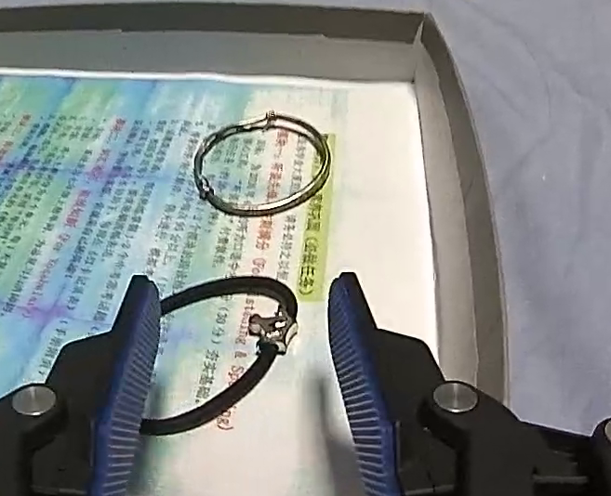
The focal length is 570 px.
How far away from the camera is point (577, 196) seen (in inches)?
7.81

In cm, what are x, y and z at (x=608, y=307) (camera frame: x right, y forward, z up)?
(9.8, 16.7, -2.3)

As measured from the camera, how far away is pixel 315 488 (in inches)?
5.14

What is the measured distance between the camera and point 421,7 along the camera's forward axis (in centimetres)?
28.8

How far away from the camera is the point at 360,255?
0.586 feet

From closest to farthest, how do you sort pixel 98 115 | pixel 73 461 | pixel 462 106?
pixel 73 461, pixel 462 106, pixel 98 115

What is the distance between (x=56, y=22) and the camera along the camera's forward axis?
0.227 metres

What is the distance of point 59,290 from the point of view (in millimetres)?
167

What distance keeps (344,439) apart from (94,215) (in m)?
0.113

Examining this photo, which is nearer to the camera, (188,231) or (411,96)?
(188,231)

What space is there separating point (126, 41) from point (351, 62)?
0.099 meters

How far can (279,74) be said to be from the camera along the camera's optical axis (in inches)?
9.35

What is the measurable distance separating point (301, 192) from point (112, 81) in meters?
0.109

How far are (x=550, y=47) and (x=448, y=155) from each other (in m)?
0.140

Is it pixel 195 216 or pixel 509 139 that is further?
pixel 509 139

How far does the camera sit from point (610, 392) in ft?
0.486

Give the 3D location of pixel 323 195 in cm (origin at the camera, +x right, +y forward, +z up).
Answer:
(0.6, 19.5, 1.8)

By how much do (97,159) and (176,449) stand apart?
11.9 cm

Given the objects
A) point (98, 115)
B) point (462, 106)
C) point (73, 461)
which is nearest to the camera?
point (73, 461)

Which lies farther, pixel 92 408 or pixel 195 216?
pixel 195 216

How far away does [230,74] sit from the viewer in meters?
0.239

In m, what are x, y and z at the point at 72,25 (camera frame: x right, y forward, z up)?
(-0.104, 0.227, 0.098)

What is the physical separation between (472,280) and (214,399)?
2.89 inches
